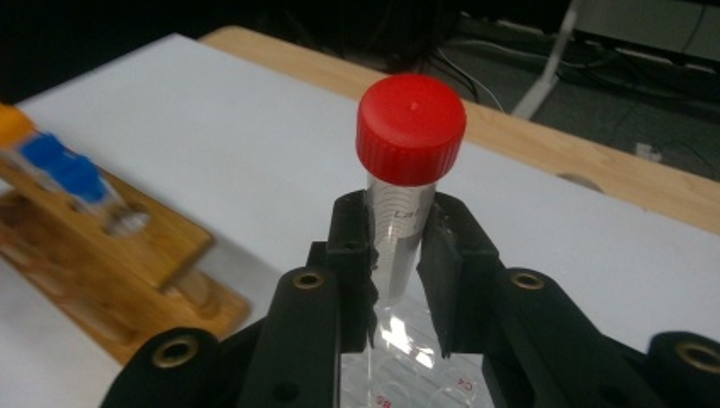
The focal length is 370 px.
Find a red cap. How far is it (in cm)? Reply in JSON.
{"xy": [411, 111], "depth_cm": 5.7}
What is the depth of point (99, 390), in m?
0.212
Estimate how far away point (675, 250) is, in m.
0.271
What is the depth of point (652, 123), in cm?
139.0
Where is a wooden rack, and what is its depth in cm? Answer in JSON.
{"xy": [123, 283], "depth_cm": 24.2}
